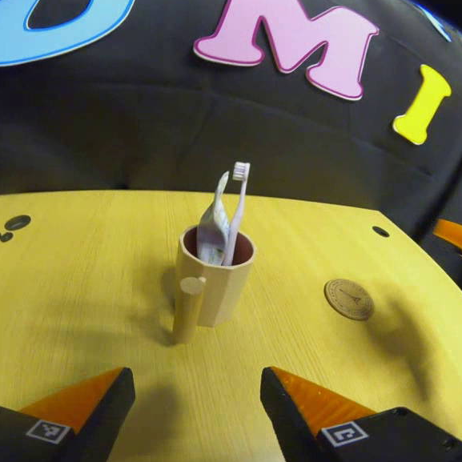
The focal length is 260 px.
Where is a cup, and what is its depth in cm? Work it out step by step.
Pixel: (224, 276)
Endpoints: (175, 271), (245, 282)
Span in the image = sqrt((245 - 175)^2 + (282 - 271)^2) = 71 px
True span ≈ 6.7 cm
Distance = focal length * true span / span in the image = 260 * 6.7 / 71 = 24.5 cm
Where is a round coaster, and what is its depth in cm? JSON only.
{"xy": [349, 299], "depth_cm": 34.6}
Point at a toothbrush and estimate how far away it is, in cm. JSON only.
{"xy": [231, 239], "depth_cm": 24.4}
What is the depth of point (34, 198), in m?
0.450
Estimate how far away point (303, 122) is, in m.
0.403
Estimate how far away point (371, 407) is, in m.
0.203
